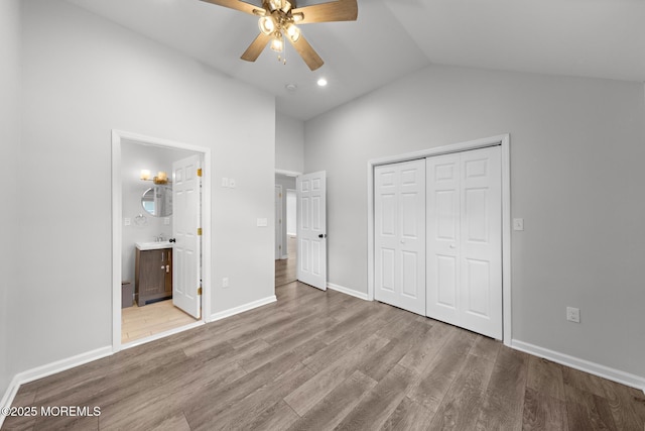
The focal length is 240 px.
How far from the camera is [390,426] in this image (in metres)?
1.47

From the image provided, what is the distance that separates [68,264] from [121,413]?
131cm

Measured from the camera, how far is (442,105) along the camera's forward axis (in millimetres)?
2828

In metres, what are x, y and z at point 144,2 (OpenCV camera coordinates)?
(-1.55, -1.85, 2.05)

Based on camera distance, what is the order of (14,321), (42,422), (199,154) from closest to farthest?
1. (42,422)
2. (14,321)
3. (199,154)

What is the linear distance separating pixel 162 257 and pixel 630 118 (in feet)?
17.7

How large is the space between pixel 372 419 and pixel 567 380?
1.68 m

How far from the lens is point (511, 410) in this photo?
159 centimetres

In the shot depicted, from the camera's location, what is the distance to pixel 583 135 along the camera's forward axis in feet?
6.57

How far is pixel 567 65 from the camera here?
193 cm

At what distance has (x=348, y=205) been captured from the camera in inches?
151

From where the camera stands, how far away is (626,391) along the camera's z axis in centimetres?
176

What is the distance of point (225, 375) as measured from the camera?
192 cm

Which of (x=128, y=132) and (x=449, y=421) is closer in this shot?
(x=449, y=421)

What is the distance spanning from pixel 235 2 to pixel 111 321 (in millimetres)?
2914

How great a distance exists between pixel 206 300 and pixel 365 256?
2235mm

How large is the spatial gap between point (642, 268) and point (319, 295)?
3.30 metres

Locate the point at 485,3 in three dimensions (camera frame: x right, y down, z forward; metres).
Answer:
(1.15, -1.50, 1.66)

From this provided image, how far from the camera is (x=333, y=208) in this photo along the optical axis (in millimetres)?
4051

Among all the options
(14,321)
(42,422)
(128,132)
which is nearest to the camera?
(42,422)

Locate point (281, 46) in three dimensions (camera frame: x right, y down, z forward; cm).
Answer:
(-34, -138, 193)

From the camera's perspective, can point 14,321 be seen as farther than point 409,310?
No

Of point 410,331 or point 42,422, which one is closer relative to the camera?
point 42,422
